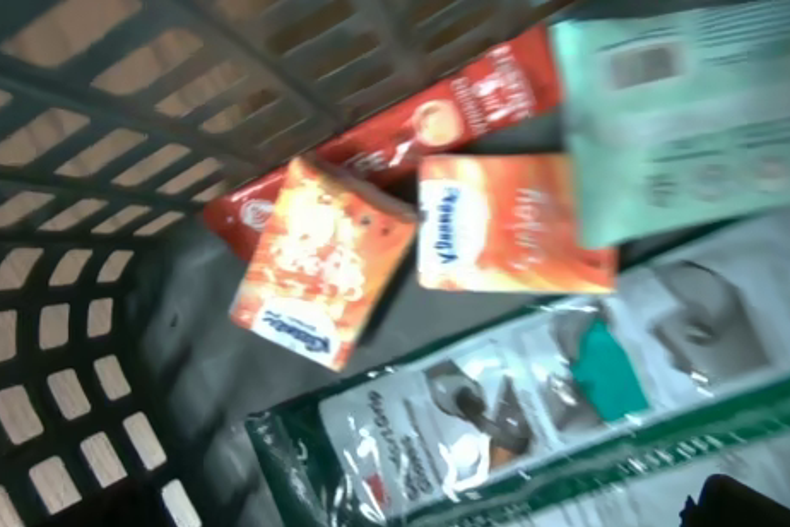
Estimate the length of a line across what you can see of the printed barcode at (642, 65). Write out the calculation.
Actual size ≈ 2.3 cm
Edges: (612, 72), (676, 58)
Size in the image = sqrt((676 - 612)^2 + (72 - 58)^2) = 66 px
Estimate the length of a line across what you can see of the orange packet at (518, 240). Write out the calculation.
Actual size ≈ 5.2 cm
Edges: (518, 156), (518, 291)
Size in the image = 291 - 156 = 135 px
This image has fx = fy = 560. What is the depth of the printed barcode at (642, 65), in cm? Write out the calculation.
Distance from the camera = focal length * actual size / size in the image = 560 * 2.3 / 66 = 19.5 cm
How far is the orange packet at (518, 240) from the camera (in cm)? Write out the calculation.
Distance from the camera = focal length * actual size / size in the image = 560 * 5.2 / 135 = 21.6 cm
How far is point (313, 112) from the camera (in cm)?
19.8
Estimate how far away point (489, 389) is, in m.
0.24
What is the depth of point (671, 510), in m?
0.21
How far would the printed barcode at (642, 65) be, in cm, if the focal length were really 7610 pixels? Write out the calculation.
Distance from the camera = focal length * actual size / size in the image = 7610 * 2.3 / 66 = 265.2 cm
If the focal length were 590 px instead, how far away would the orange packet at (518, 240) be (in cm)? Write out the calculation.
Distance from the camera = focal length * actual size / size in the image = 590 * 5.2 / 135 = 22.7 cm
